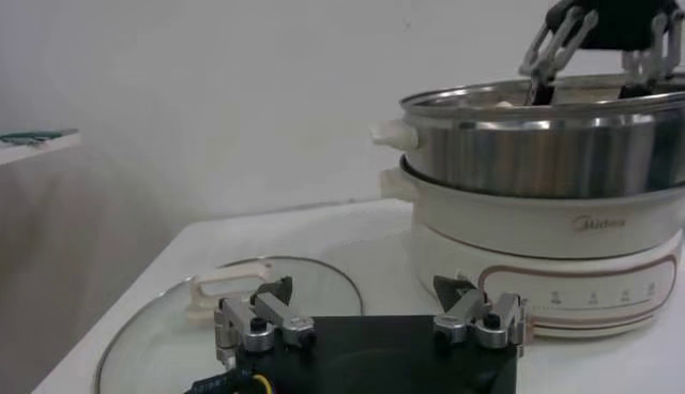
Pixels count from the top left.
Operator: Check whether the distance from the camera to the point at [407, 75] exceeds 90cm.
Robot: no
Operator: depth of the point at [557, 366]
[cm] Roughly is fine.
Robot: Depth: 31cm.
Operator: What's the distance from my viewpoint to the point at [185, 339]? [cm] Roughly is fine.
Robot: 39cm.
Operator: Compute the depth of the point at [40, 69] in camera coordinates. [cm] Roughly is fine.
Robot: Estimated at 63cm.
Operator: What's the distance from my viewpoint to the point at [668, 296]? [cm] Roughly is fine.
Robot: It's 33cm away.
